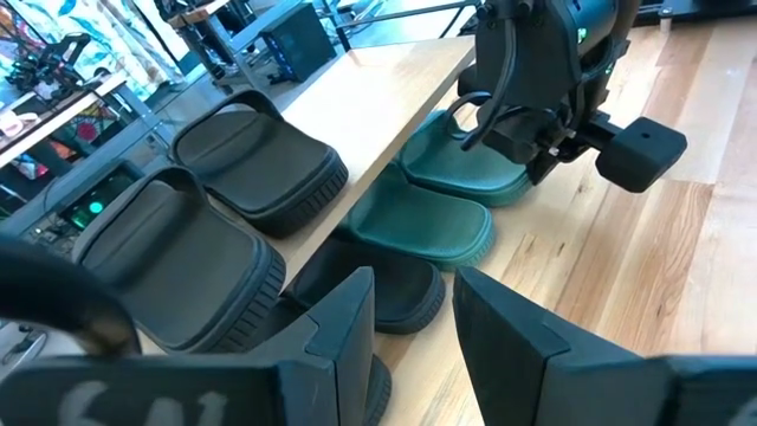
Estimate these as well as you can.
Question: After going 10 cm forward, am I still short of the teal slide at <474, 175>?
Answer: Yes

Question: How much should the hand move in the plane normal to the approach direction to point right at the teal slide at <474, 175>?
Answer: Right: 9.4 cm, down: 4.8 cm

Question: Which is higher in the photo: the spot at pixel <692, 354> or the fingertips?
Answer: The fingertips

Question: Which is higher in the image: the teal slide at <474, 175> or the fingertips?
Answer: The teal slide at <474, 175>

